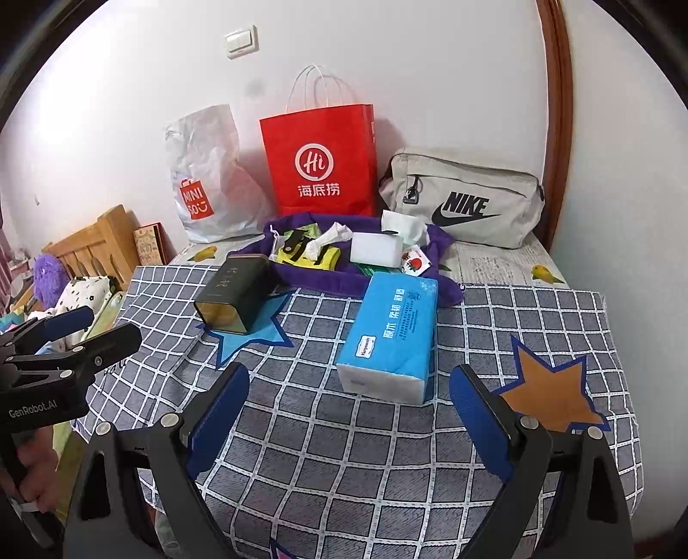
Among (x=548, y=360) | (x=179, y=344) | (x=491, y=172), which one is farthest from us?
(x=491, y=172)

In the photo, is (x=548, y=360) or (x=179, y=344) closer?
(x=548, y=360)

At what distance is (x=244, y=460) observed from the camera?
219mm

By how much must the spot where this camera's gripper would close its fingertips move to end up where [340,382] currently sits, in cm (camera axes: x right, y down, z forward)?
(-1.2, 6.6, 16.3)

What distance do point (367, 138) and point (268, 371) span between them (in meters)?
0.46

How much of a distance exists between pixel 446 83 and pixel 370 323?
1.940 ft

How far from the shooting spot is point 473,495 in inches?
6.63

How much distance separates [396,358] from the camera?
0.24m

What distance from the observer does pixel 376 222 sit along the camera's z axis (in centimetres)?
53.5

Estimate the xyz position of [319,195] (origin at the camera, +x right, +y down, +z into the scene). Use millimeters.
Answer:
(-67, -216, 558)

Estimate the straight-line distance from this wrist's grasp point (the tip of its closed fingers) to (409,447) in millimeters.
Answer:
155

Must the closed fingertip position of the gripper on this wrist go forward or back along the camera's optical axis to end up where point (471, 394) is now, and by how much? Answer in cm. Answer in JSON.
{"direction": "back", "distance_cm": 4.1}

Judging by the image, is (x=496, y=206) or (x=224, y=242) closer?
(x=496, y=206)

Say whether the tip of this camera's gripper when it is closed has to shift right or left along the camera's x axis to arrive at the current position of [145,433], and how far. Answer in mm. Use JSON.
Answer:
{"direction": "left", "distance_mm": 65}

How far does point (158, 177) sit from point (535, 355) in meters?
1.09

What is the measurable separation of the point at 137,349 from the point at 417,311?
26.4 cm

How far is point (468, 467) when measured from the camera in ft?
0.61

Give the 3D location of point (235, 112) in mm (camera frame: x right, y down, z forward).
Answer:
(-305, -483, 540)

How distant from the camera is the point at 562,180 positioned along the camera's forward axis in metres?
0.48

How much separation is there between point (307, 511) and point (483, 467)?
0.17 meters

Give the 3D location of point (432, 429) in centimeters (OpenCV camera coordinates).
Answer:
(8.2, 13.5, 22.8)

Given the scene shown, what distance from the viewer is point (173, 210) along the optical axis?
2.449ft

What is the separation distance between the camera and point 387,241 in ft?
1.31

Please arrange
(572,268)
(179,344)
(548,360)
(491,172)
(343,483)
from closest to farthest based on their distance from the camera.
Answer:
(343,483) → (548,360) → (179,344) → (491,172) → (572,268)

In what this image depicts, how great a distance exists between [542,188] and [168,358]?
0.85m

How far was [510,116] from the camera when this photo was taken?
46.3 cm

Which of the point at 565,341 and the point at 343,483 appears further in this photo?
the point at 565,341
